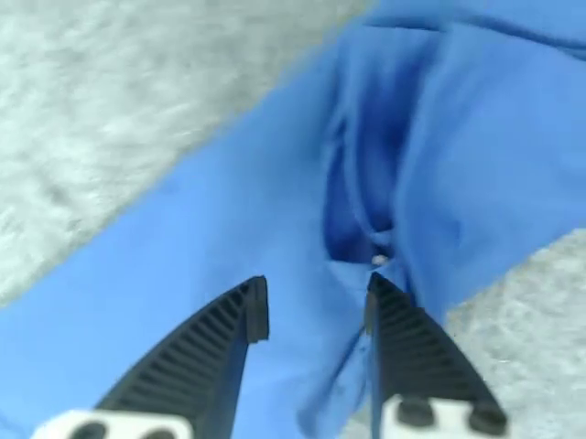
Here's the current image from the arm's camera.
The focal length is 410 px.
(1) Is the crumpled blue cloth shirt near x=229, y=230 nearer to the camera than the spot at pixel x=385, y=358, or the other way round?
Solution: spot at pixel x=385, y=358
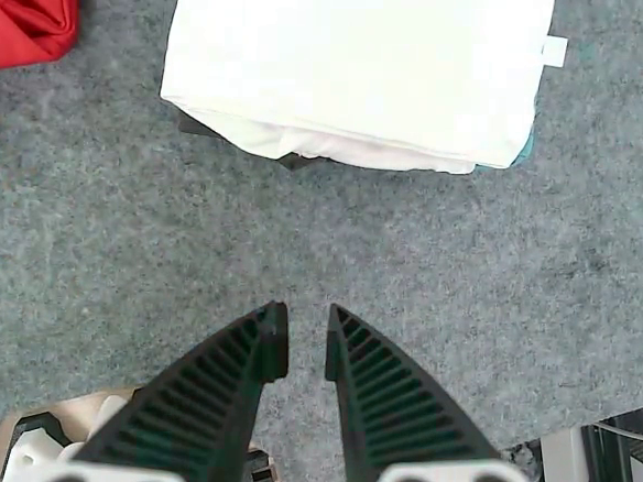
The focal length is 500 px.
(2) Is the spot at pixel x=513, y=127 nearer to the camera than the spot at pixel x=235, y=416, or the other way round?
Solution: spot at pixel x=235, y=416
